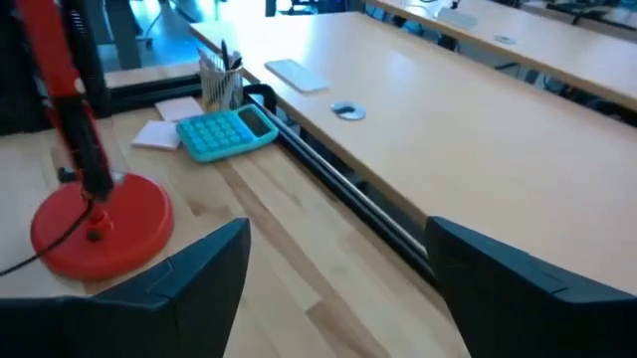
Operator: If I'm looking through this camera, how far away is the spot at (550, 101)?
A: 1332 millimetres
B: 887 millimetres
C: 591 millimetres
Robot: B
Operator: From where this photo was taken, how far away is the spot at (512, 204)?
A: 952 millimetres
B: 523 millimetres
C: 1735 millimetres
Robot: B
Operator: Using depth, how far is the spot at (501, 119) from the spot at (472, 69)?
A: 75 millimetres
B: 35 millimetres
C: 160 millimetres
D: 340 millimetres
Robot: D
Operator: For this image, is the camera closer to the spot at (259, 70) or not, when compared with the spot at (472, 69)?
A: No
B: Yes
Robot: B
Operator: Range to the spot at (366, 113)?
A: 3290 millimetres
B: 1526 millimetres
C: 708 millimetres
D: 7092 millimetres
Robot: C
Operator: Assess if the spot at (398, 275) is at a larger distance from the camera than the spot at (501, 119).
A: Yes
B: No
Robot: B
